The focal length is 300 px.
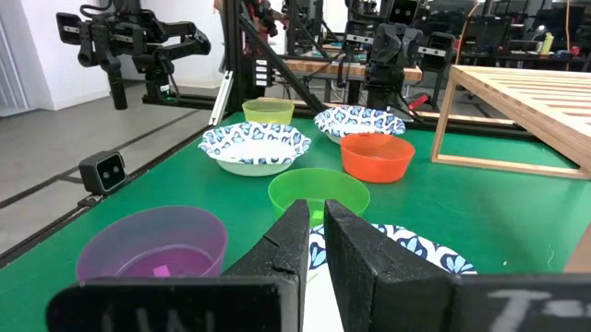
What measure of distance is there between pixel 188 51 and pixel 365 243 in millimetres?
858

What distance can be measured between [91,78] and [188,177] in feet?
14.596

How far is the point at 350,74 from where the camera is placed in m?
1.801

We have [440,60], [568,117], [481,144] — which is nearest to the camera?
[568,117]

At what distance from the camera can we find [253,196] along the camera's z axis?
1.382ft

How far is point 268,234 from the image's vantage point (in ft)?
0.254

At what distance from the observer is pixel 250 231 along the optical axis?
354 millimetres

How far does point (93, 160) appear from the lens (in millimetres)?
389

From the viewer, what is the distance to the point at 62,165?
2.490 m

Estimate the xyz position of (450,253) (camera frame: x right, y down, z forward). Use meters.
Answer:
(0.128, 0.072, 0.248)

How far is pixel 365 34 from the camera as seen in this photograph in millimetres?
538

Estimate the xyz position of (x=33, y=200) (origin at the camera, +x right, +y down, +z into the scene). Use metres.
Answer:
(-1.754, 0.227, 1.996)

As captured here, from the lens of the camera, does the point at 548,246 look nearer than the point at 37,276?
No

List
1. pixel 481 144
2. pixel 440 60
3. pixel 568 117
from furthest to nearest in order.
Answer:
pixel 481 144
pixel 440 60
pixel 568 117

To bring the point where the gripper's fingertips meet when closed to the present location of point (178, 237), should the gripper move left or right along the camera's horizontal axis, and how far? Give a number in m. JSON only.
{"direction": "left", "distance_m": 0.131}

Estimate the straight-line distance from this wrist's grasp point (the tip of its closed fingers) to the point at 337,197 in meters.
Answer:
0.289

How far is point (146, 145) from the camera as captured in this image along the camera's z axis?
2.889 metres

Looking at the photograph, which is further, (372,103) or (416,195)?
(372,103)

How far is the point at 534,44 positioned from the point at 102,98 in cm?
578.3

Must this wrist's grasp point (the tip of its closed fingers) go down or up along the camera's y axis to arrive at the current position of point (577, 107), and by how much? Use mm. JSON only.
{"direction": "up", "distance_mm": 68}

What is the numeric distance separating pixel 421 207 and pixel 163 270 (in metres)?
0.328

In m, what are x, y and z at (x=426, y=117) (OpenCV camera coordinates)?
(0.328, -0.123, 0.752)

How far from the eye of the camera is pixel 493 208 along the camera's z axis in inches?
16.42

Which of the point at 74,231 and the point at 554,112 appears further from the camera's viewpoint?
the point at 74,231

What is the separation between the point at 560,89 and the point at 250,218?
37.6cm

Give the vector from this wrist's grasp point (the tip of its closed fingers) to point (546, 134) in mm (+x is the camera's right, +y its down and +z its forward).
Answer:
(177, -43, 113)

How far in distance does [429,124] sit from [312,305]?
594mm
